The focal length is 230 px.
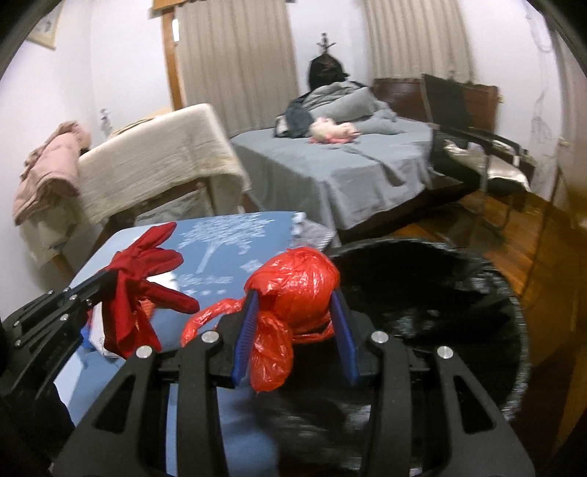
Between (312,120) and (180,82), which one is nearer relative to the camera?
(312,120)

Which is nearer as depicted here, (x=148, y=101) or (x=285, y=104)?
(x=148, y=101)

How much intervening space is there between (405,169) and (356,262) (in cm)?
91.3

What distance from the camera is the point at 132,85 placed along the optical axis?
5.181 feet

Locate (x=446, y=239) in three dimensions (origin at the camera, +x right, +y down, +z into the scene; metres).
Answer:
(0.860, -0.009, 1.066)

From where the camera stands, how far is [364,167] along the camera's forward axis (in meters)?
0.905

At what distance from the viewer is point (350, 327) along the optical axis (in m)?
0.083

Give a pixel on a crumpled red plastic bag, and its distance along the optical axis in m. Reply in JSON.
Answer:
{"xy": [293, 286], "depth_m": 0.116}

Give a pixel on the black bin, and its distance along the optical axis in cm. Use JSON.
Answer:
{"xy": [458, 293], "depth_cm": 25.7}

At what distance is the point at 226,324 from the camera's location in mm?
85

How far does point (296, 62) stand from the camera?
2.302 m

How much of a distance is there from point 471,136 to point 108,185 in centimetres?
148.6

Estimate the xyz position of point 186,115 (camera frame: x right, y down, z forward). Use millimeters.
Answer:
(-377, -436, 629)

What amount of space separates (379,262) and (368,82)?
324.7 cm

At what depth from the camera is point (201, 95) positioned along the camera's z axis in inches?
80.11

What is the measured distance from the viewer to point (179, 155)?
68.9 centimetres

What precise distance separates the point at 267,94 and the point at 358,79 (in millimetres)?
1409

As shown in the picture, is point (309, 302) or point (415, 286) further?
point (415, 286)

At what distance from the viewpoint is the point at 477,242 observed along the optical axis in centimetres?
101.4
